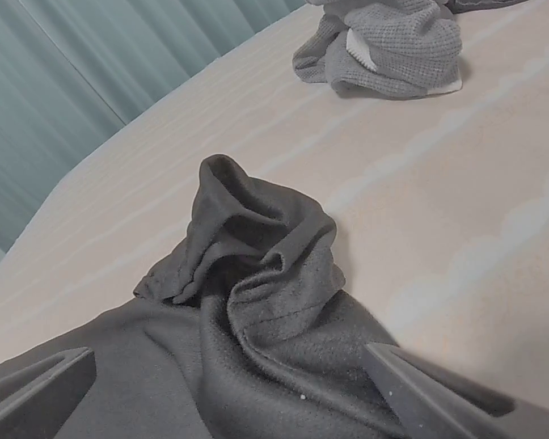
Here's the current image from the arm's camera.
measured distance point <62, 342> to point <224, 105> (cm): 38.2
range delta point <224, 105> minus point <62, 342> (cm): 25.0
extra depth of point <123, 22> over point <417, 376> (cm): 97.8
spatial distance point <82, 232> to point <417, 376> (cm): 44.0
point <201, 30> vs point <82, 232> farther: point <201, 30>
point <319, 69> camera range (cm): 31.0
point <319, 69> to point <201, 30> straight line (cm): 114.8
